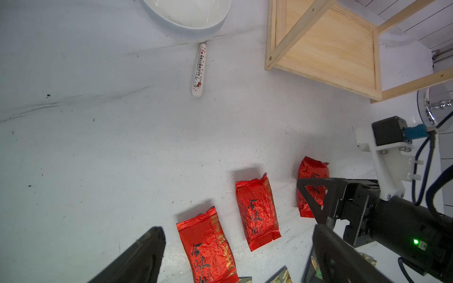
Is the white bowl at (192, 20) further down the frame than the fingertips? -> No.
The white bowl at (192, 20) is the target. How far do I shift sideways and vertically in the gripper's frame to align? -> To line the gripper up with the white bowl at (192, 20) in its own frame, it should move 7 centimetres left and 14 centimetres up.
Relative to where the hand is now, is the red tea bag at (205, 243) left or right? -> My answer: left.
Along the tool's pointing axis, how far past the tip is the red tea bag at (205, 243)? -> Approximately 7 centimetres.
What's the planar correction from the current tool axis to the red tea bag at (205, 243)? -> Aligning the claw with the red tea bag at (205, 243) in the tool frame takes 4 centimetres left and 12 centimetres down.
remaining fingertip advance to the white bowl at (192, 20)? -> Roughly 25 centimetres.
